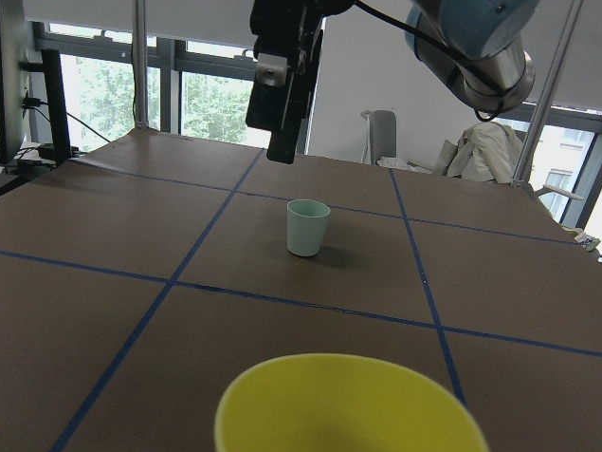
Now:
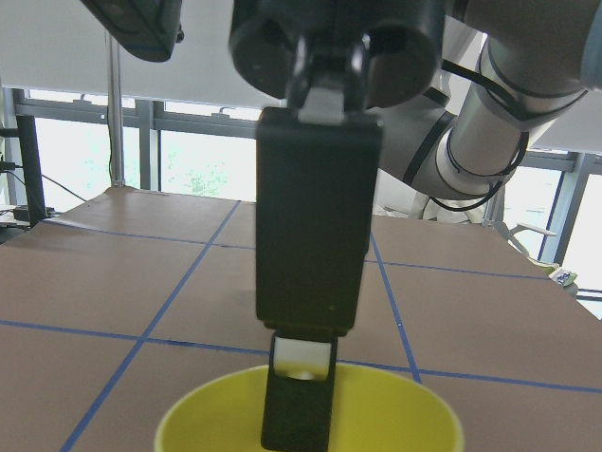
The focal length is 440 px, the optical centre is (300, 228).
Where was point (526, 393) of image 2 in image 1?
[549, 356]
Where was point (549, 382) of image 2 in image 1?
[572, 346]
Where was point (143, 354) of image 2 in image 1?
[172, 297]
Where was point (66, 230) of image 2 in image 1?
[92, 170]
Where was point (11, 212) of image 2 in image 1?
[36, 149]
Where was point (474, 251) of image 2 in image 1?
[501, 211]
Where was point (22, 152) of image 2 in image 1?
[47, 88]
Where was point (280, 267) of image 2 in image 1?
moved
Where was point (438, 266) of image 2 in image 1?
[464, 225]
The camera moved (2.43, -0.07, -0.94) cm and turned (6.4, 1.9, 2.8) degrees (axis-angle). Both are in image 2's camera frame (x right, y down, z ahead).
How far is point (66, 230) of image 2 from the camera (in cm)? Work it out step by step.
Same point in image 1: (92, 170)
Lens distortion: small
Corrected for the turn = (92, 170) rotated by (-6.4, -1.9, -2.8) degrees = (74, 230)
Parallax in x = 74 - 66 = 8 px, too small to triangulate
Depth ≈ 100.9 cm
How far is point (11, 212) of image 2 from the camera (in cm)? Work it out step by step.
Same point in image 1: (36, 149)
Lens distortion: small
Corrected for the turn = (36, 149) rotated by (-6.4, -1.9, -2.8) degrees = (17, 211)
Parallax in x = 17 - 11 = 6 px, too small to triangulate
Depth ≈ 125.0 cm
